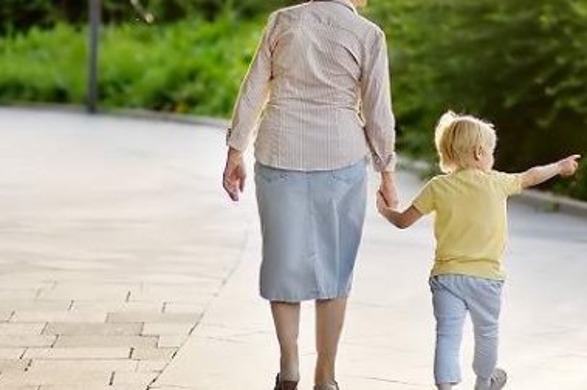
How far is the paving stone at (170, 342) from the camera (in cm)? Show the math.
Edge pixels: (157, 343), (184, 342)
Physical size ≈ 11.8 cm
Size in pixels = √((184 − 157)² + (343 − 342)²) = 27 px
Focal length ≈ 3580 px
Depth = focal length × physical size ÷ size in pixels = 3580 × 11.8 ÷ 27 = 1564.6 cm
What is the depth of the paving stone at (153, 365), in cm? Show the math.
Edge pixels: (138, 365), (167, 364)
Physical size ≈ 11.8 cm
Size in pixels = √((167 − 138)² + (365 − 364)²) = 29 px
Depth = focal length × physical size ÷ size in pixels = 3580 × 11.8 ÷ 29 = 1456.7 cm
